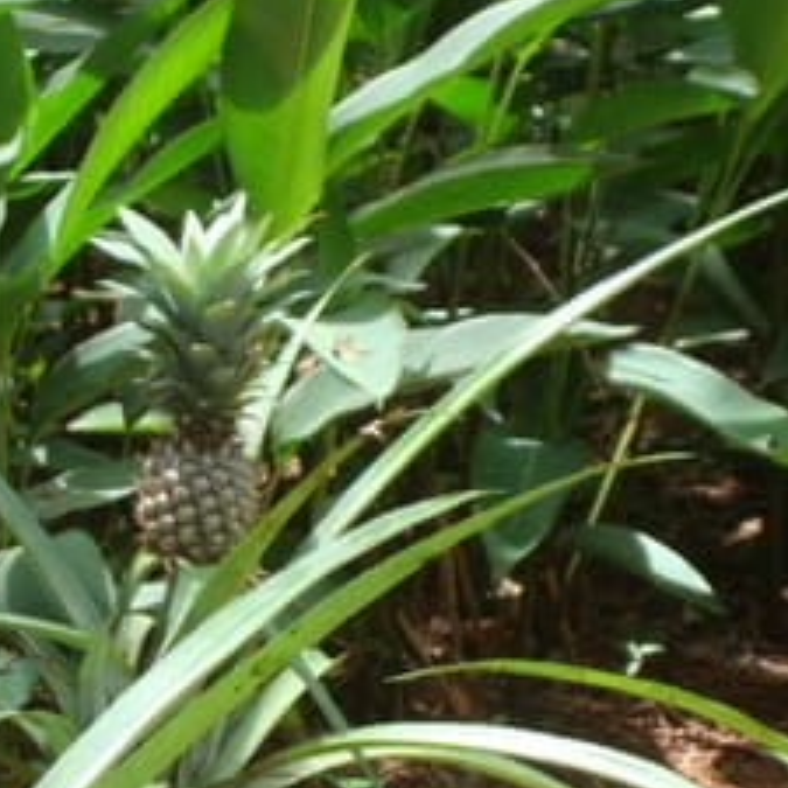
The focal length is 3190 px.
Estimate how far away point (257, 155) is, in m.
2.479
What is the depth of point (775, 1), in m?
2.818
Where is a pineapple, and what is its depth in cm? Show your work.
Position in the image: (201, 369)
Endpoints: (194, 562), (201, 222)
Size in the image = √((201 - 194)² + (562 - 222)²) = 340 px
Actual size ≈ 24.4 cm
Distance from the camera = focal length · actual size / size in the image = 3190 · 24.4 / 340 = 228.9 cm
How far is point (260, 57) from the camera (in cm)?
245.9
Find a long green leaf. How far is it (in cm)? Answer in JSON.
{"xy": [537, 344], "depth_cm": 215.9}
